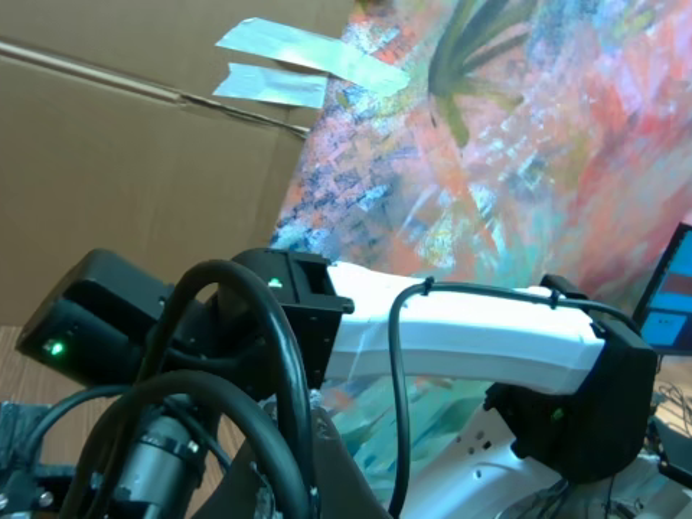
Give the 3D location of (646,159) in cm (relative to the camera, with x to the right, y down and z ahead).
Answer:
(73.3, -24.6, 121.3)

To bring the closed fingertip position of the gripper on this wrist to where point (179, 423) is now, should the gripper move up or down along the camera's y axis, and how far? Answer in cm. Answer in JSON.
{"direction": "down", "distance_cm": 5.5}

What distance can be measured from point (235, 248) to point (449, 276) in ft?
1.746

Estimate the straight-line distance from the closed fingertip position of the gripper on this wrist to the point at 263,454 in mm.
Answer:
26

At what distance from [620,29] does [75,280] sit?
1128mm

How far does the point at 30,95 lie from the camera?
594mm

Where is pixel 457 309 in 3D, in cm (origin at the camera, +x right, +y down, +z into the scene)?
(6.7, 3.0, 29.4)

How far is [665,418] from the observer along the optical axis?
4.664 feet

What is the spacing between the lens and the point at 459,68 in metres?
0.877

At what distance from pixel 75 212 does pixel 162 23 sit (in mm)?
309

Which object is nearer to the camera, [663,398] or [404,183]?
[404,183]

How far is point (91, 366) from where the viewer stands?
23.5cm

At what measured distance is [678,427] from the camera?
1398mm

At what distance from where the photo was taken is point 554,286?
36.1 centimetres

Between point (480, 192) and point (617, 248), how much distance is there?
541mm

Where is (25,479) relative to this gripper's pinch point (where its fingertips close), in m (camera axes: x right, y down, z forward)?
(-0.120, 0.055, 0.082)

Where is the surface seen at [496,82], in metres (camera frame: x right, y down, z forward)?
(0.287, -0.340, 0.928)

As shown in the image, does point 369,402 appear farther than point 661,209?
No

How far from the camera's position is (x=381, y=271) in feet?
3.405

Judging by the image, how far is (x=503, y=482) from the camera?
0.363m

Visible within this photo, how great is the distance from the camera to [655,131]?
118.2cm

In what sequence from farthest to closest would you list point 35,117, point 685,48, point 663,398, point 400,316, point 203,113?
point 663,398 > point 685,48 > point 203,113 > point 35,117 > point 400,316

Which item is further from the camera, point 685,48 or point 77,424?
point 685,48

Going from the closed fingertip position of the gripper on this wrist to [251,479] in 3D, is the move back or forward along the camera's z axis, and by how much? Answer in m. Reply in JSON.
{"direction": "back", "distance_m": 0.032}

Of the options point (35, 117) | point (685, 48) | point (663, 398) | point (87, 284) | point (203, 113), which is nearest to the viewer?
point (87, 284)

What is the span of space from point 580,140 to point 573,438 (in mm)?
928

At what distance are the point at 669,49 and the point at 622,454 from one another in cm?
105.8
